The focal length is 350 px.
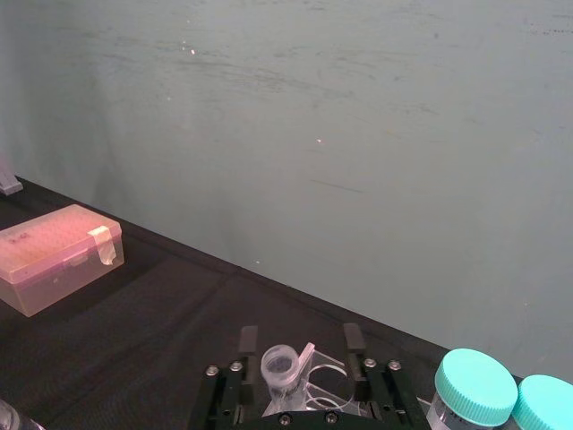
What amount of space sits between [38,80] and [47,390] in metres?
1.031

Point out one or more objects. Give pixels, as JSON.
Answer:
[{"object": "test tube", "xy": [284, 365]}]

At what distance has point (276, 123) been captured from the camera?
0.713m

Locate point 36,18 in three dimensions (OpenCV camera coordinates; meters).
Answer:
(-0.641, -0.508, 0.901)

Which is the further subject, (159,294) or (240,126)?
(240,126)

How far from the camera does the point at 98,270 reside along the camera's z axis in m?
0.383

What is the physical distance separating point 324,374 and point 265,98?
546mm

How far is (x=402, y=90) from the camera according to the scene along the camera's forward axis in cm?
58.2

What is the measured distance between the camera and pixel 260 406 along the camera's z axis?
0.247 meters

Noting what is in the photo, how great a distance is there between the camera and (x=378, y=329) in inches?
14.51

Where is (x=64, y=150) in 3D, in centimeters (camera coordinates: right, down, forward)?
(-68.1, -20.0, 108.1)

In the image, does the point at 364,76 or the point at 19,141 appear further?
the point at 19,141

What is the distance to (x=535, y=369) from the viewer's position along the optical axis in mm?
688

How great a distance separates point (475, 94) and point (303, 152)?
1.034 ft

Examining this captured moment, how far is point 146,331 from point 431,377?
0.268 metres

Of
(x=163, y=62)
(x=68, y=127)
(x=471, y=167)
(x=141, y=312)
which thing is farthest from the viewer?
(x=68, y=127)

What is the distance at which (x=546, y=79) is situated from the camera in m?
0.488

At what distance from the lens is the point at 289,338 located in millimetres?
341
